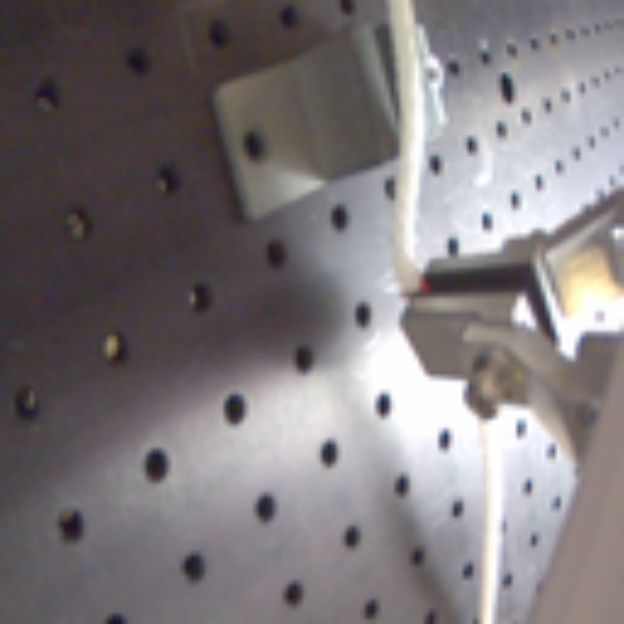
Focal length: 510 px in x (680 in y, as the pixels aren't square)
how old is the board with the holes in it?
I can't tell its age from a photo.
what depth is the point at (431, 197) at
Answer in a sentence.
That's 0.182 m.
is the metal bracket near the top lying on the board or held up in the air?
It's resting on the board.
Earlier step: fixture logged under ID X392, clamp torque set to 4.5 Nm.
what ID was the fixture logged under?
The fixture was logged under ID X392.
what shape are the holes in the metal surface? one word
Round
